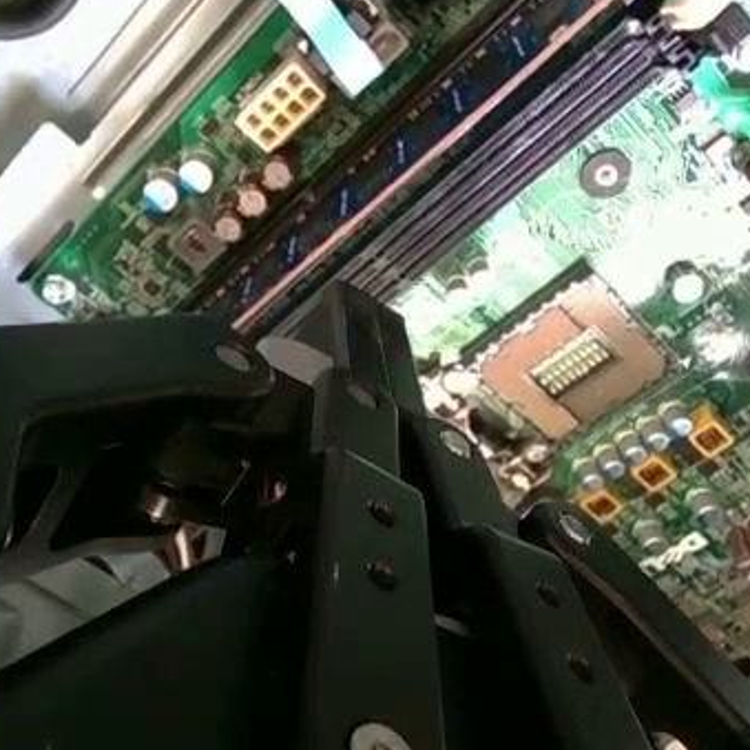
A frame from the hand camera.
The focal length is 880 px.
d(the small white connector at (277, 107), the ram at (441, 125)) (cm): 3.8
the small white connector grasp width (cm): 1.2
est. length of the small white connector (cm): 2.0
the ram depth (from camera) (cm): 16.8
